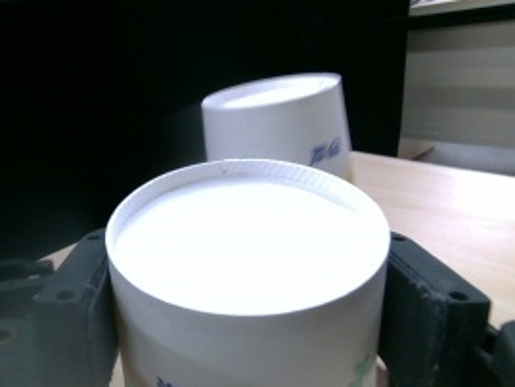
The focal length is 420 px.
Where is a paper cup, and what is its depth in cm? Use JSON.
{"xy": [247, 240], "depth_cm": 8.0}
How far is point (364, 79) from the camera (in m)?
1.246
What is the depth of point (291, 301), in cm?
6.4
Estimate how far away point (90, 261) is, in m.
0.082
